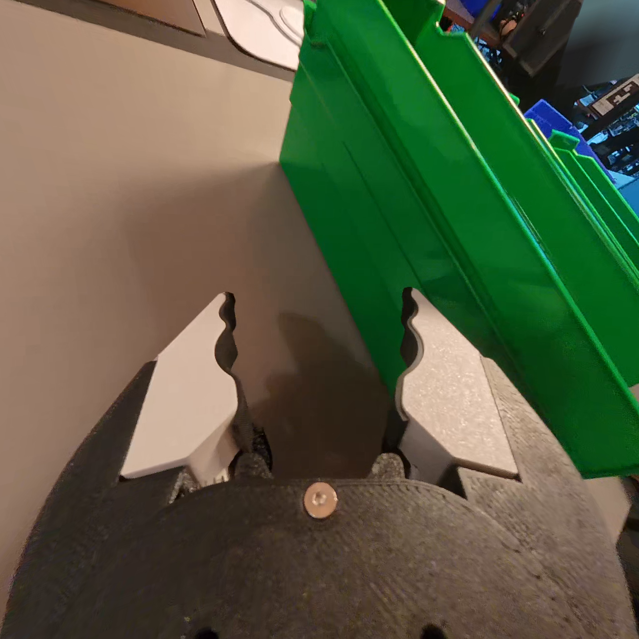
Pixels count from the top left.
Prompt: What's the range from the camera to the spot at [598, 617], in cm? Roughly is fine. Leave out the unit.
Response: 4

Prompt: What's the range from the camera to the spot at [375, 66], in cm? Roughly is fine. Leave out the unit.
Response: 14

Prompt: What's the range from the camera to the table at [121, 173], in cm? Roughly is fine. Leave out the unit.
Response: 18

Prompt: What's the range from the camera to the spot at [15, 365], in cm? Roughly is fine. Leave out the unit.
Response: 12

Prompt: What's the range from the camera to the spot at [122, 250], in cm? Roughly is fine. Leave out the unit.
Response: 16

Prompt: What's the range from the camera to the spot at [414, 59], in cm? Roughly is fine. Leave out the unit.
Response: 12

